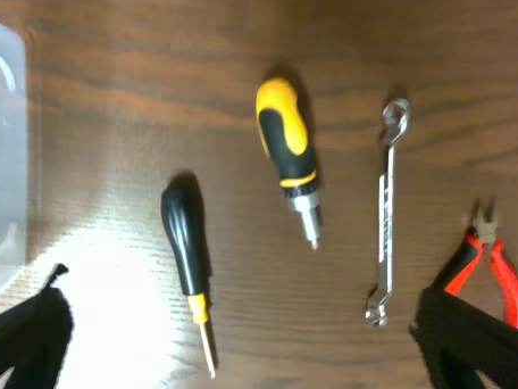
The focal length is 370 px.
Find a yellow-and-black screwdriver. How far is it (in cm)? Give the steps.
Position in the image: (282, 127)
Edges: (278, 168), (314, 158)
Size in pixels = sqrt((314 - 278)**2 + (168 - 158)**2) = 37 px
Physical size ~ 2.4 cm
Depth = focal length * physical size / size in pixels = 370 * 2.4 / 37 = 24.0 cm
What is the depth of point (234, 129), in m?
0.25
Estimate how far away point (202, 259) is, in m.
0.26
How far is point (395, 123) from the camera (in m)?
0.26
